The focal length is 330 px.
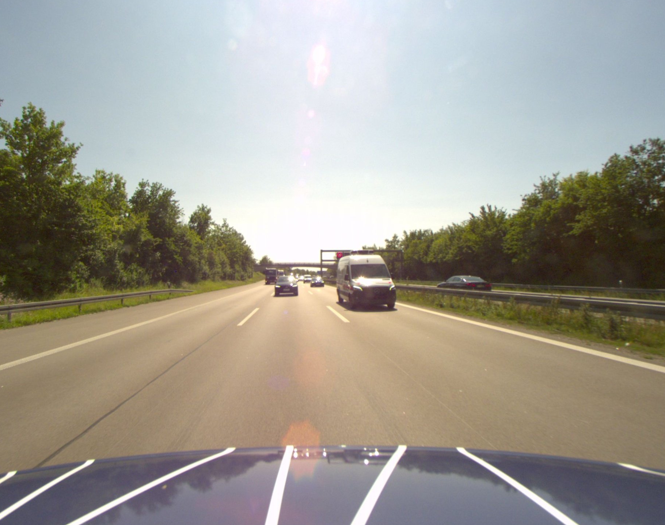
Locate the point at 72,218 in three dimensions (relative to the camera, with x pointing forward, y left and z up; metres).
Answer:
(19.20, 16.58, 2.81)

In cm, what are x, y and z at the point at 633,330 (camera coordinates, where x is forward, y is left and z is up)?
(870, -685, -162)

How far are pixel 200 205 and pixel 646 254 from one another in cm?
6086

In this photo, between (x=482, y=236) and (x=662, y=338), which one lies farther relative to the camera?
(x=482, y=236)

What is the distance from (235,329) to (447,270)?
6087cm

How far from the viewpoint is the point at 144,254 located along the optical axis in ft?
99.8

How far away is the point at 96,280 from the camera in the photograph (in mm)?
22785

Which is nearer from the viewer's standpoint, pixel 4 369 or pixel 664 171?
pixel 4 369

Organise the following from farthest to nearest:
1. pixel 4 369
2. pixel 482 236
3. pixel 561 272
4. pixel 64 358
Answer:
pixel 482 236
pixel 561 272
pixel 64 358
pixel 4 369

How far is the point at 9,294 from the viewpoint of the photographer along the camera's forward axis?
14.7 metres

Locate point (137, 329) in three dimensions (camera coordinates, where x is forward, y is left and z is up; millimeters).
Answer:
(10513, 6790, -2293)

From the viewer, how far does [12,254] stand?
16019 millimetres

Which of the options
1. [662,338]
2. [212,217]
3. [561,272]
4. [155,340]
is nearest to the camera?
[662,338]

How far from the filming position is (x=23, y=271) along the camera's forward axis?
53.1ft

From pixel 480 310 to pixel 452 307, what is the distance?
1539 mm

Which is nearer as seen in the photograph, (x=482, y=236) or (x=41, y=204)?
(x=41, y=204)

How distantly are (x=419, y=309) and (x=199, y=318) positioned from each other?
9.70 metres

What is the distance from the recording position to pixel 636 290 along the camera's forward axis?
28.2 m

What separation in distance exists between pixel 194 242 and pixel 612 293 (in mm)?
41408

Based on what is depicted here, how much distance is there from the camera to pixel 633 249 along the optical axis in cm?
3254

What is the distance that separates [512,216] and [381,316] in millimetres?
47424

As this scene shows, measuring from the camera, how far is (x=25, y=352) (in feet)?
23.2

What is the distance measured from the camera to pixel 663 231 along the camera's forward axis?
3011 centimetres
